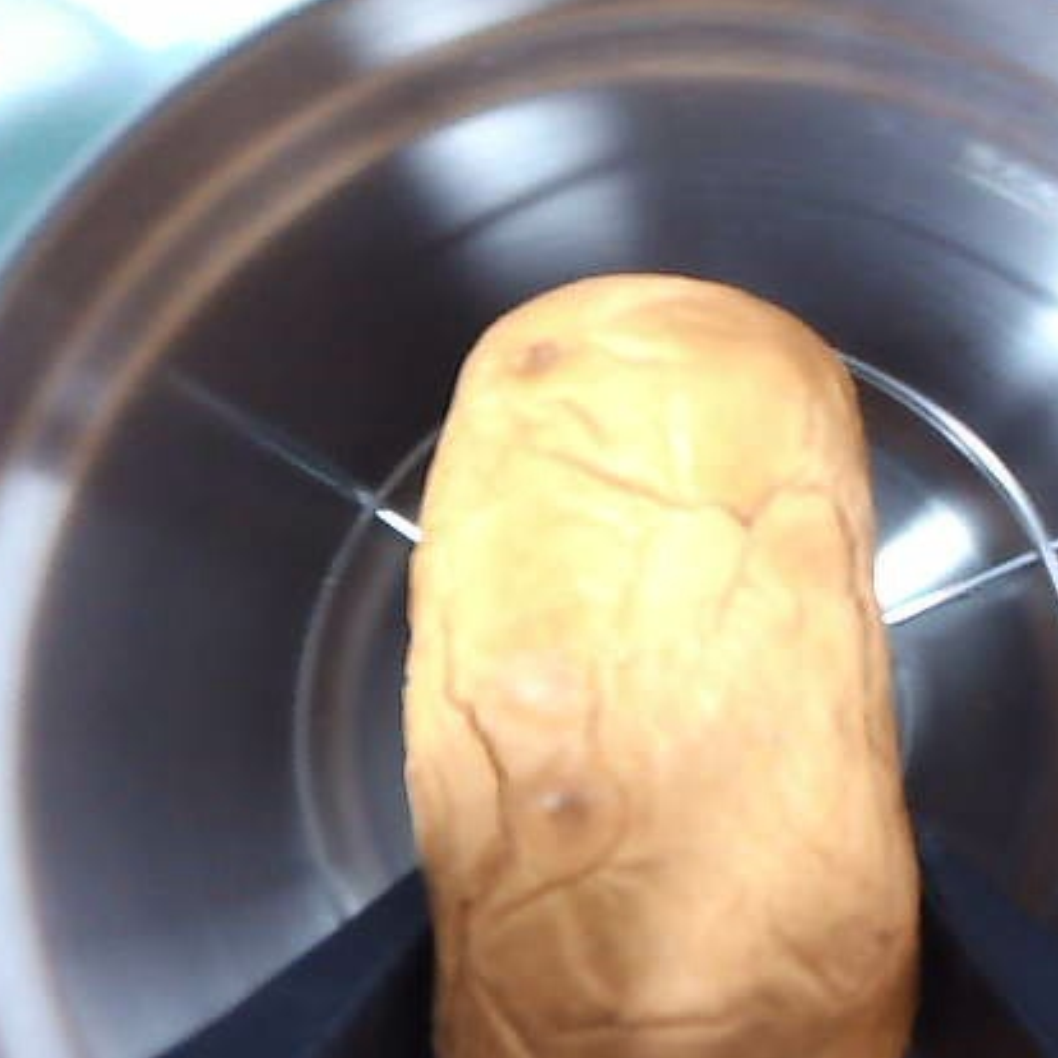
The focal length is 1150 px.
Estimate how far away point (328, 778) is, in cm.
15.8
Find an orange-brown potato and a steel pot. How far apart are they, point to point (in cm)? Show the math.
Orange-brown potato: at (660, 739), depth ~ 9.1 cm
Steel pot: at (100, 765), depth ~ 13.1 cm
Offset across the image ~ 6.4 cm
Depth offset = 13.1 - 9.1 = 4.0 cm
Distance = sqrt(offset across the image**2 + depth offset**2) = sqrt(6.4**2 + 4.0**2) = 7.5 cm
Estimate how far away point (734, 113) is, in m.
0.129
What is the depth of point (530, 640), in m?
0.094
